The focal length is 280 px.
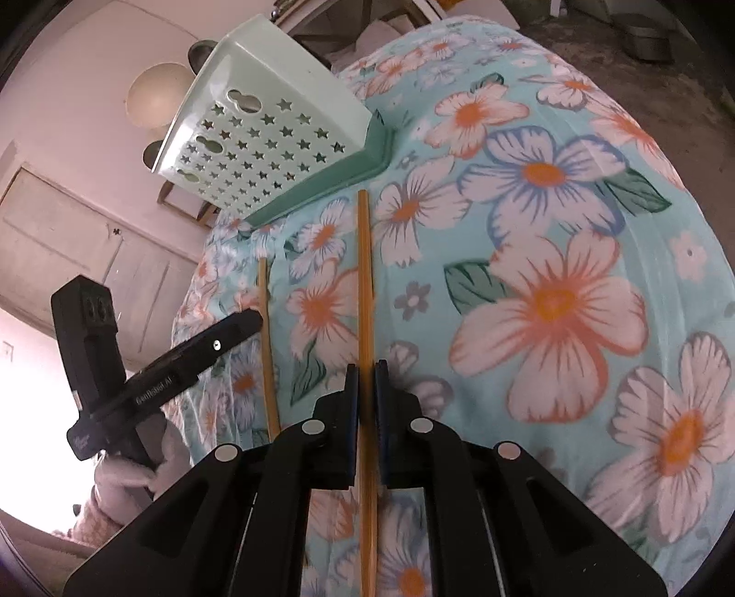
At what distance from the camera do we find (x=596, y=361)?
0.212 ft

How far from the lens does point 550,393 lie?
0.07 metres

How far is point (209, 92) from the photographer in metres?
0.12

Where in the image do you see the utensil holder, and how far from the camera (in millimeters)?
(275,133), 163 millimeters

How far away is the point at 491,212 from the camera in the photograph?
0.348 feet

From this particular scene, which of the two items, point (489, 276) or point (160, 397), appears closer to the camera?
point (489, 276)

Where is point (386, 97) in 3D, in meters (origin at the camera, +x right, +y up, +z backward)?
(0.020, 0.184, -0.203)

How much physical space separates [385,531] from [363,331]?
9.0 centimetres

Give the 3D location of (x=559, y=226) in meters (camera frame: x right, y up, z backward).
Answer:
(0.073, 0.029, -0.084)

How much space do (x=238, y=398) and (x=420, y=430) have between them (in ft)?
0.50

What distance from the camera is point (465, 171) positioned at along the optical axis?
121mm

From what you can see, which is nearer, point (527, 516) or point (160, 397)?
point (527, 516)

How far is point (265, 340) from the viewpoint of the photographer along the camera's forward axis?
7.33 inches

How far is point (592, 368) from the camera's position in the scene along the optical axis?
0.07m

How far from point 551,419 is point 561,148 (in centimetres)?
10.9

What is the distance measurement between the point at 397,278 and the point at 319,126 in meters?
0.11

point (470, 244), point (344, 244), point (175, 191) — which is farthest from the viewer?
point (175, 191)

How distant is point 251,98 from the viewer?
0.431 ft

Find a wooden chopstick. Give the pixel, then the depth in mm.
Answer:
[364, 275], 143 mm
